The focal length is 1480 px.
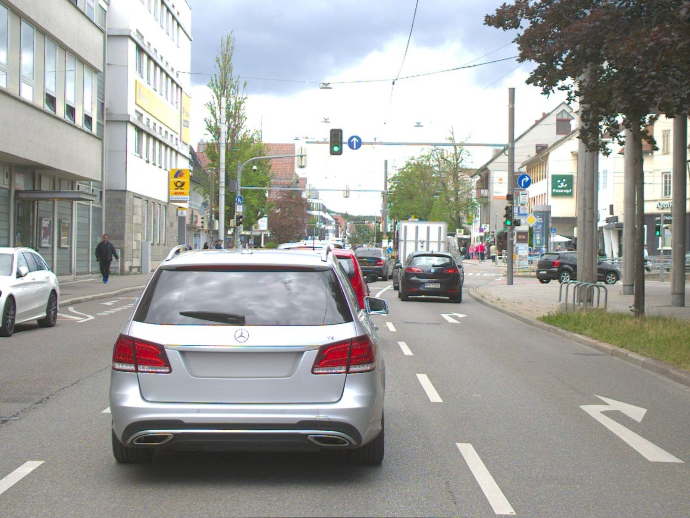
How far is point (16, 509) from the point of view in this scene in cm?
851

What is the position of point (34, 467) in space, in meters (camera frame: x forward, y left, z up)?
(10.01, 2.11, -1.40)

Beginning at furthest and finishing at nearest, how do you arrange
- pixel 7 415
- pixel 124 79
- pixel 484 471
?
1. pixel 124 79
2. pixel 7 415
3. pixel 484 471

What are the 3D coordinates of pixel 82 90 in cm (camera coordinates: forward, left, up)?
(4906, 875, 556)

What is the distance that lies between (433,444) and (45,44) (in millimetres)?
34392

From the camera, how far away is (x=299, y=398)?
8932mm

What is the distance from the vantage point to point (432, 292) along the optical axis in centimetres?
4153

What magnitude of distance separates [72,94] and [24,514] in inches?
1581

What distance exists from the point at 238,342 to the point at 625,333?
54.1 ft

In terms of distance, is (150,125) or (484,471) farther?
(150,125)

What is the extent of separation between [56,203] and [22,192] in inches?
191

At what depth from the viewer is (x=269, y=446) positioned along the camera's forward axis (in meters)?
8.92

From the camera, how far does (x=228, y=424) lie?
8.86 meters

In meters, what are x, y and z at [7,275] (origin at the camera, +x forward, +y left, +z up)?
(24.57, 5.62, -0.28)

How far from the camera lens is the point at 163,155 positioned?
225 feet

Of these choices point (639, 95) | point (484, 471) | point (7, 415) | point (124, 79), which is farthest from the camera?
point (124, 79)

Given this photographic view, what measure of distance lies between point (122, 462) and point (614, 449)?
3.98 meters

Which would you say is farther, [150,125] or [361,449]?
[150,125]

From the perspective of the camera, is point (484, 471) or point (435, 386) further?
point (435, 386)

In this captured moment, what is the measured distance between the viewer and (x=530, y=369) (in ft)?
62.2

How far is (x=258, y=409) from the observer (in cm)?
893

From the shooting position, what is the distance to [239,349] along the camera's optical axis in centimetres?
892

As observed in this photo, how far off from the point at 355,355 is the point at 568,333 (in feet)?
62.1
